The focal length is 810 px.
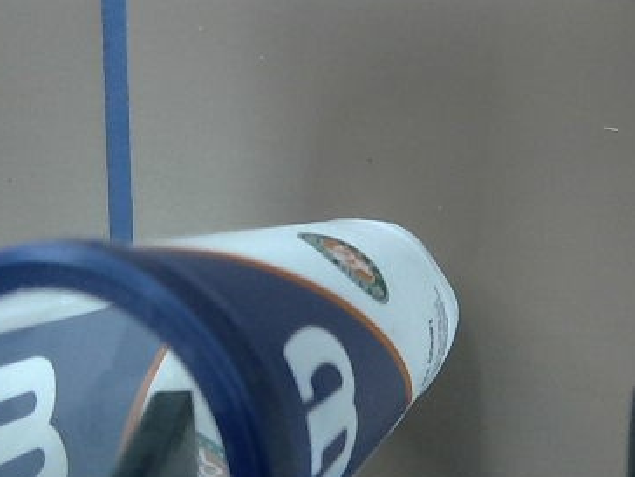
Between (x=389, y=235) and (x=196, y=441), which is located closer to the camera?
(x=196, y=441)

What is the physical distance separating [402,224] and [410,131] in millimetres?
38

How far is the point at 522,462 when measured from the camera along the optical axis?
0.340 m

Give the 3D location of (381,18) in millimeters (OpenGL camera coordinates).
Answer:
(26, 89, -326)

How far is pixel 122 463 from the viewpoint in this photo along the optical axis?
12.2 centimetres

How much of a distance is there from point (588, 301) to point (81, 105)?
0.225m

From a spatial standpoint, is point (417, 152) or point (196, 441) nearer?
point (196, 441)

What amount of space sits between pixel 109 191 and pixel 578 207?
194mm

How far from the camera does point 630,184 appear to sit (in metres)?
0.328

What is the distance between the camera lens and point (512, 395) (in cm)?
33.8

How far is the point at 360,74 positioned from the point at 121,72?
0.322 ft

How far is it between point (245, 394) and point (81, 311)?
0.168 ft

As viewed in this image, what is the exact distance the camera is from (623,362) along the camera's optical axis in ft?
1.097

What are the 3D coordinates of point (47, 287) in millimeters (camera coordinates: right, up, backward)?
(-46, -8, -140)

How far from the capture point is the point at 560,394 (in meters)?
0.337

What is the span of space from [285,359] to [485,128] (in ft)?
0.693

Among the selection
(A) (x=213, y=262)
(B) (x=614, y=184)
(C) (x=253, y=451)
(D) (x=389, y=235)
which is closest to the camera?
(C) (x=253, y=451)

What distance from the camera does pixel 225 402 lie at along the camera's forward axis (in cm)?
12.8

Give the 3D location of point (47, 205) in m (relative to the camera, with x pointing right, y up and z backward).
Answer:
(-0.112, 0.014, -0.340)

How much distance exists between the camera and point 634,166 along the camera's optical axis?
1.073 feet

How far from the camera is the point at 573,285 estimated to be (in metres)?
0.332

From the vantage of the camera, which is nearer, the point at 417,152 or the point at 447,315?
the point at 447,315

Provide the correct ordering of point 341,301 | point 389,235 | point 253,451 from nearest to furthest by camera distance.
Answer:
point 253,451, point 341,301, point 389,235
